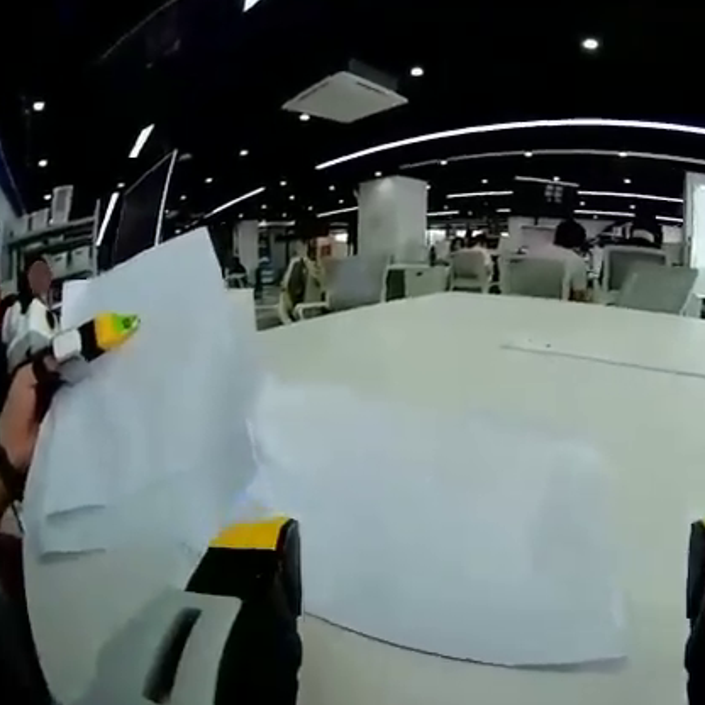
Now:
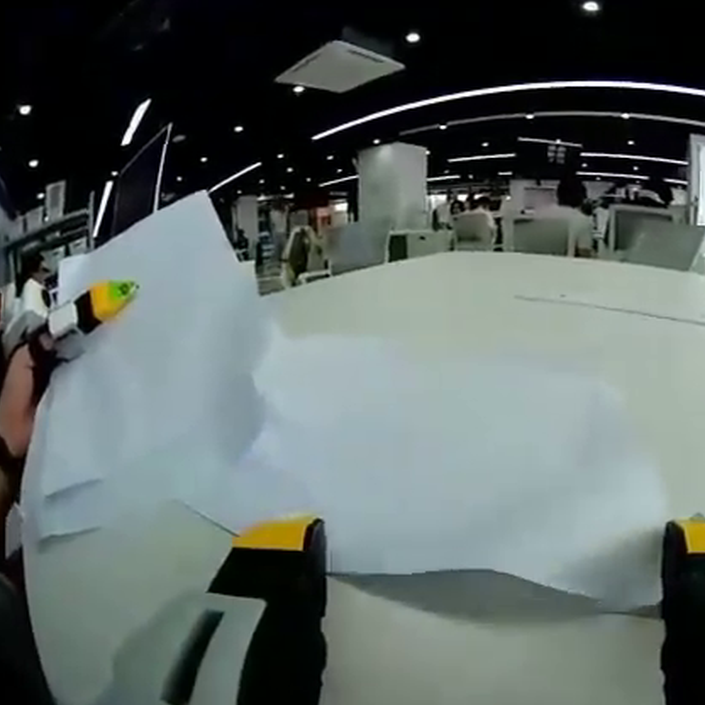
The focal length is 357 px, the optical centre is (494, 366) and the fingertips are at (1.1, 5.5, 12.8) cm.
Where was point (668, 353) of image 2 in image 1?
[657, 405]
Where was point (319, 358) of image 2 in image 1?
[306, 405]
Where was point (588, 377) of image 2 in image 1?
[573, 435]
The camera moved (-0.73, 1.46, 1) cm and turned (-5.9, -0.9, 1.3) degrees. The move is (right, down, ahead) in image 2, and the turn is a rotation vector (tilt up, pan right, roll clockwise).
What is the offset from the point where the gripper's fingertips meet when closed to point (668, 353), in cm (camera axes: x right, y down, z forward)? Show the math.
In image 1: (657, 405)
Lens distortion: too large to triangulate
Depth ≈ 29.9 cm
Right of the camera ≈ 15.9 cm
Down from the camera ≈ -1.2 cm
From the fingertips = (right, down, depth) − fingertips = (15.9, -1.2, 29.9) − (1.1, 5.5, 12.8) = (14.8, -6.7, 17.1) cm
If I closed now, would that point be between the fingertips? no
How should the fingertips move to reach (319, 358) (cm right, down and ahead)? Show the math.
In image 1: (306, 405)
Lens distortion: too large to triangulate
Depth ≈ 28.2 cm
Right of the camera ≈ -15.1 cm
Down from the camera ≈ -0.7 cm
From the fingertips = (right, down, depth) − fingertips = (-15.1, -0.7, 28.2) − (1.1, 5.5, 12.8) = (-16.2, -6.2, 15.4) cm
If I closed now, would that point be between the fingertips? no
